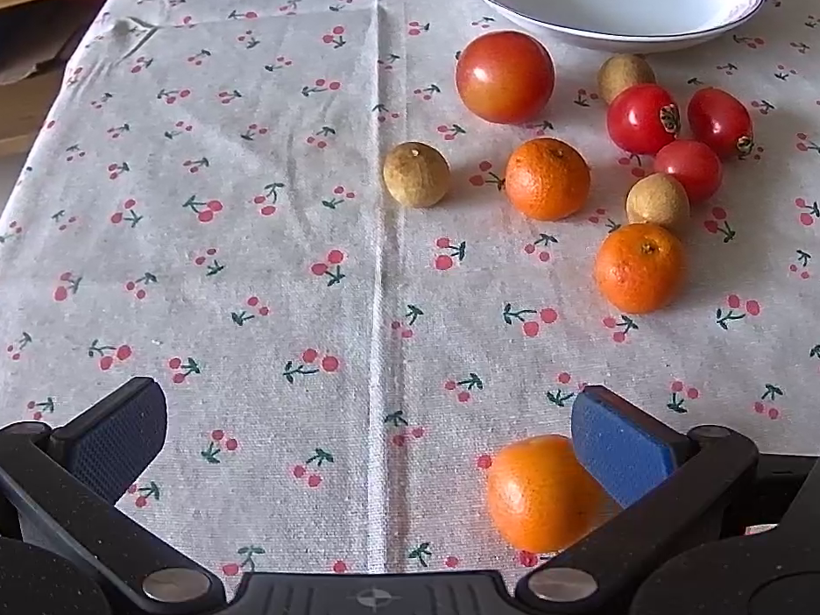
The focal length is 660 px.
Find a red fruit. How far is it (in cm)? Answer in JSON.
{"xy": [645, 116], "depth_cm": 24.7}
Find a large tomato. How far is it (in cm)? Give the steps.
Pixel: (504, 77)
Opposite edges: (455, 77), (554, 77)
Size in pixels = 554 - 455 = 99 px
True size ≈ 4.3 cm
Depth = focal length * true size / size in pixels = 660 * 4.3 / 99 = 28.7 cm
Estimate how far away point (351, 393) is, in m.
0.221
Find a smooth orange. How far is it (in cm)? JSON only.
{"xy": [542, 497], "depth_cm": 16.5}
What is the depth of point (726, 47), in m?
0.310
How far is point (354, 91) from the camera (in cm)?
31.9
